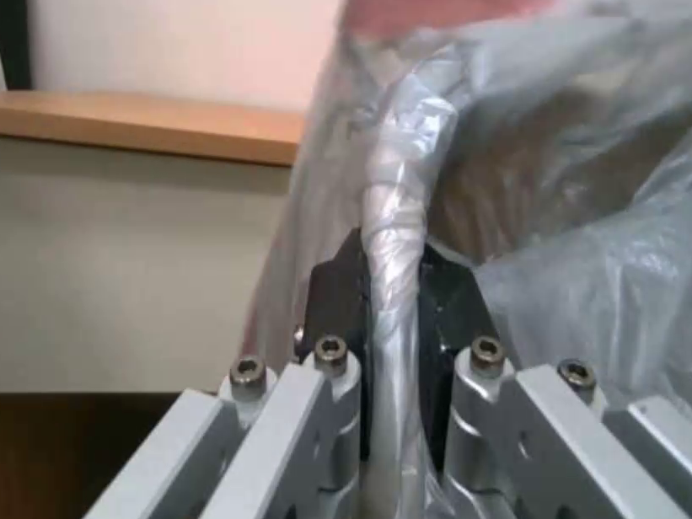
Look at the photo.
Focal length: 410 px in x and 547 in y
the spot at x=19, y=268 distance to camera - 291 millimeters
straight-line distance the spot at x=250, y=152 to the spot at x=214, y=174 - 33 millimeters
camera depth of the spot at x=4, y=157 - 272 millimeters
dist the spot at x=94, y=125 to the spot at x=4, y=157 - 68 millimeters
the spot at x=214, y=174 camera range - 295 millimeters
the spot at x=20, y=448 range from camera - 367 millimeters
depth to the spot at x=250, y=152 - 282 millimeters
